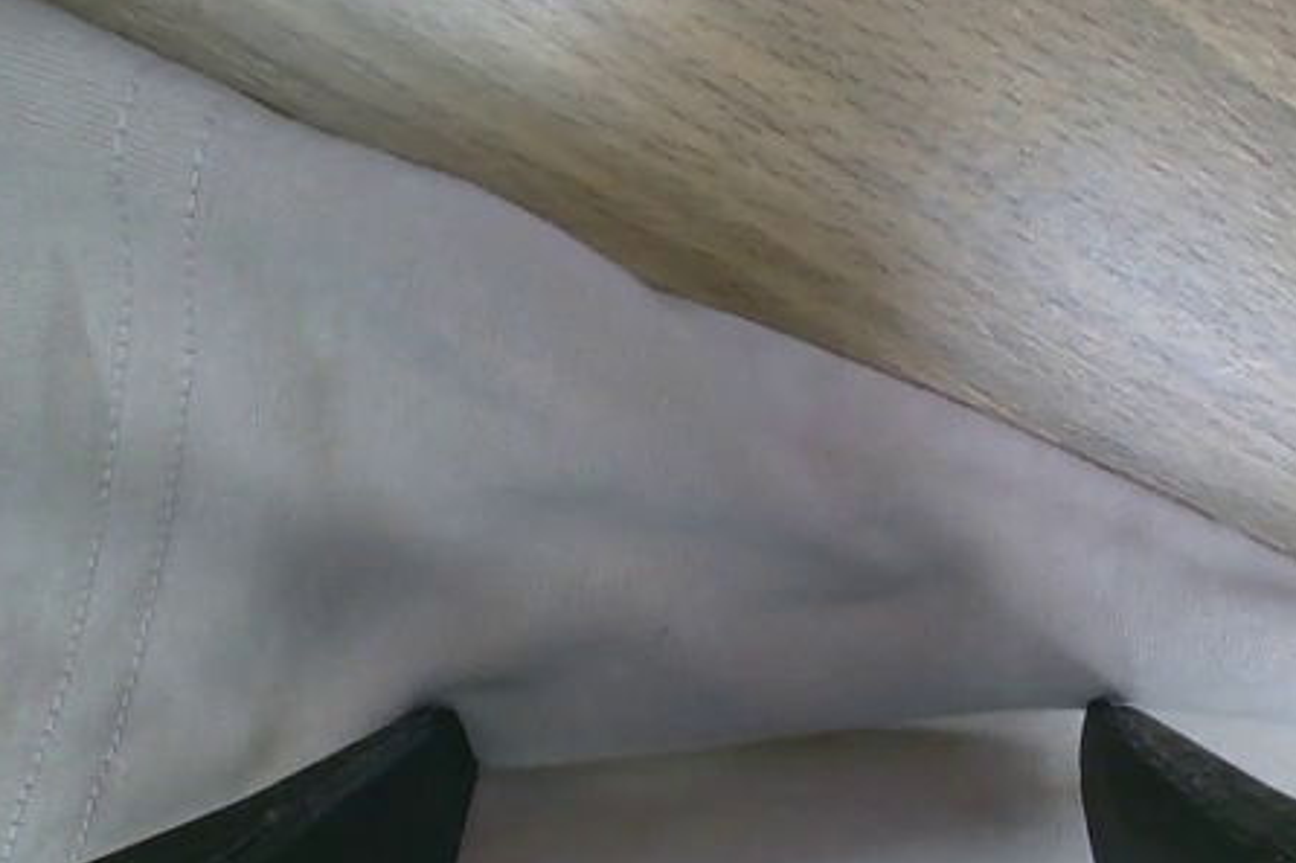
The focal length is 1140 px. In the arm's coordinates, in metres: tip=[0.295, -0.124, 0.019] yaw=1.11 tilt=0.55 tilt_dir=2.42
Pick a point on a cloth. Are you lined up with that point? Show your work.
Cloth: pixel (280, 443)
Going straight down, the gripper lands at: (763, 702)
Error right in the image ≈ -0.057 m
Error up in the image ≈ 0.040 m
Image right, in the arm's axes = (cos(yaw), sin(yaw)) = (cos(1.11), sin(1.11)) = (0.445, 0.896)
Image up, in the arm's axes = (-sin(yaw), cos(yaw)) = (-0.896, 0.445)
Move = error right * image right + error up * image up = -0.057 * (0.445, 0.896) + 0.040 * (-0.896, 0.445) = (-0.061, -0.033) m
Goal = tip + move = (0.295, -0.124) + (-0.061, -0.033) = (0.234, -0.157) m
Length of the move = sqrt((-0.061)^2 + (-0.033)^2) = 0.069 m
Lined up (within 0.02 m)? 0.069 >= 0.02, so no
